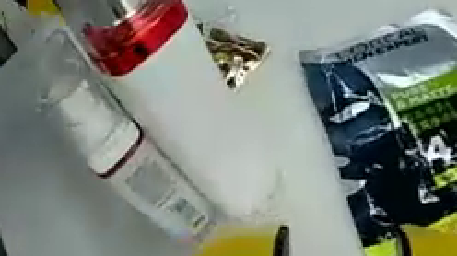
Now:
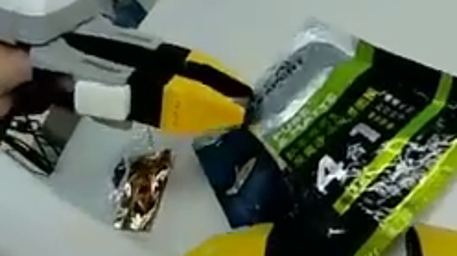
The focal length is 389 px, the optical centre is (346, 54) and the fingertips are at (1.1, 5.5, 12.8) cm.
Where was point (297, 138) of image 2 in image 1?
[414, 108]
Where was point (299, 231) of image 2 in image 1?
[403, 184]
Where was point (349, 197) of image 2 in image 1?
[447, 177]
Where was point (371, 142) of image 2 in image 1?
out of view
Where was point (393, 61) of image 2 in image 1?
out of view
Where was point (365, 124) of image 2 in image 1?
out of view
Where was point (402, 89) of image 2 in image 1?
out of view
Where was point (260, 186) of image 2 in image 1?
[368, 130]
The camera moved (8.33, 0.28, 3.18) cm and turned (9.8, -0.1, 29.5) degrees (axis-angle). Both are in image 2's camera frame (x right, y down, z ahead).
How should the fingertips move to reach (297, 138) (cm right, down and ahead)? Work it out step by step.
In image 1: (414, 108)
Lens distortion: small
With the camera's turn undone = (414, 108) rotated by (-9.8, 0.1, -29.5) degrees = (452, 132)
Disparity in x = 452 − 297 = 155 px
Pixels from centre = 452 − 346 = 106 px
Depth = (focal length × move right − pixels from centre × move ahead) ÷ disparity = (389 × 8.33 − 106 × 3.18) ÷ 155 = (3240.37 − 337.08) ÷ 155 = 2903.29 ÷ 155 = 18.7 cm
Right of the camera ≈ -2.4 cm
Down from the camera ≈ 4.2 cm
From the fingertips = (right, down, depth) − fingertips = (-2.4, 4.2, 18.7) − (1.1, 5.5, 12.8) = (-3.5, -1.3, 5.9) cm
Between the fingers? no
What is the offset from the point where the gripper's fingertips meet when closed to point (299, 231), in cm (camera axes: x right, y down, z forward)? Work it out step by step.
In image 1: (403, 184)
Lens distortion: large, but it mostly cancels out here
With the camera's turn undone = (403, 184) rotated by (-9.8, 0.1, -29.5) degrees = (485, 210)
Disparity in x = 485 − 299 = 186 px
Pixels from centre = 485 − 346 = 139 px
Depth = (focal length × move right − pixels from centre × move ahead) ÷ disparity = (389 × 8.33 − 139 × 3.18) ÷ 186 = (3240.37 − 442.02) ÷ 186 = 2798.35 ÷ 186 = 15.0 cm
Right of the camera ≈ -2.0 cm
Down from the camera ≈ 7.5 cm
From the fingertips = (right, down, depth) − fingertips = (-2.0, 7.5, 15.0) − (1.1, 5.5, 12.8) = (-3.1, 2.0, 2.2) cm
Between the fingers? no
